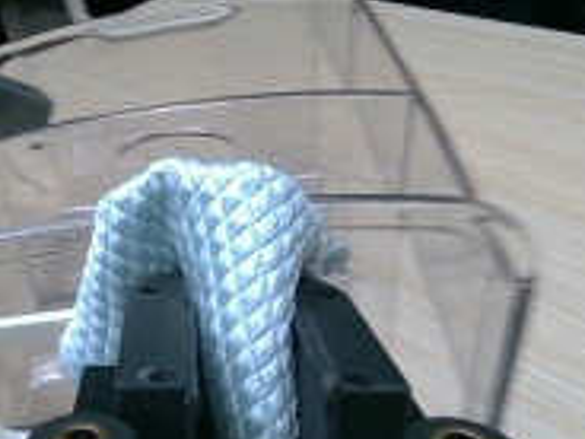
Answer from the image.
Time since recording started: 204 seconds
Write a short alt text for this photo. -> Robot gripper at work above a table
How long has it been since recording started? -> It has been 204 seconds since recording started.
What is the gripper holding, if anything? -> A pale, diamond-textured cloth
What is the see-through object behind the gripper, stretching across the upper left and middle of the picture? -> A clear plastic container
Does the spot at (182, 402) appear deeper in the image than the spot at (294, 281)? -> no
